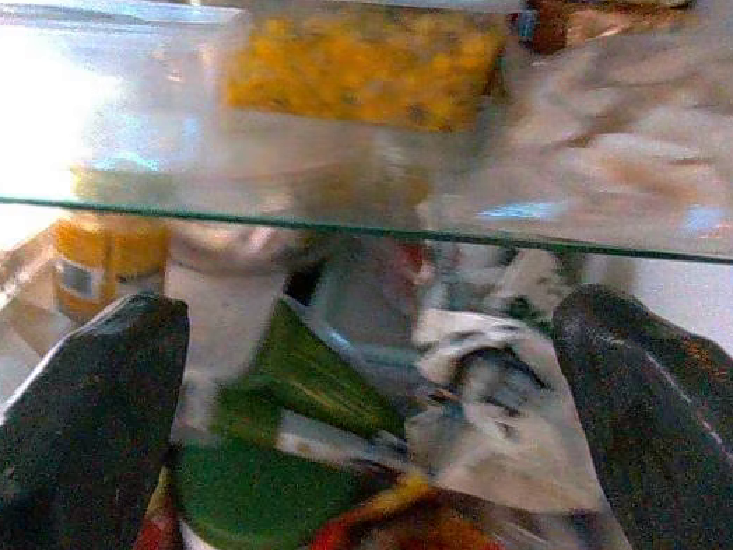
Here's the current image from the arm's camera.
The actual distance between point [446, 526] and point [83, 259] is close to 23.4 centimetres.
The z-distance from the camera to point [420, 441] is 28.8 centimetres.
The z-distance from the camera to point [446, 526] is 28.4 centimetres.
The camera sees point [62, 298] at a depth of 30.2 centimetres.
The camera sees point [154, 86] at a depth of 17.0 centimetres.
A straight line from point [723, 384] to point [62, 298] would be 31.5 centimetres long.
